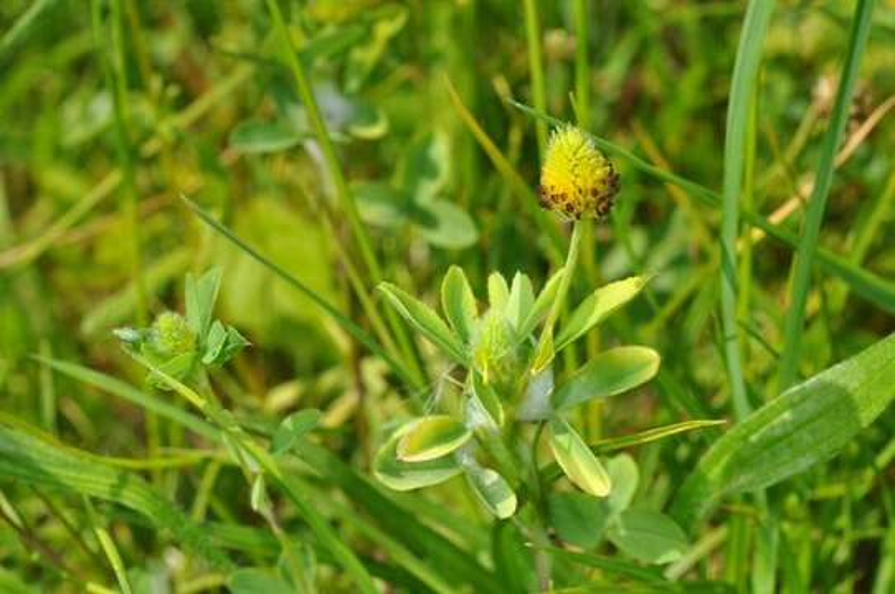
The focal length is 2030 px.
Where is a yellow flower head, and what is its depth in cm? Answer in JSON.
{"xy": [577, 177], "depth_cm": 28.5}
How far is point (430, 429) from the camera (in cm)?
30.4
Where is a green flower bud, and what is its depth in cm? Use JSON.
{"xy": [496, 348], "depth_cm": 29.6}
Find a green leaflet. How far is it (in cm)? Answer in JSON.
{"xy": [608, 377], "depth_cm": 30.9}
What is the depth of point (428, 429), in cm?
30.3
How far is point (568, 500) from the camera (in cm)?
33.0
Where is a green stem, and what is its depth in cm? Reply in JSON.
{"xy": [558, 302], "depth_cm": 29.4}
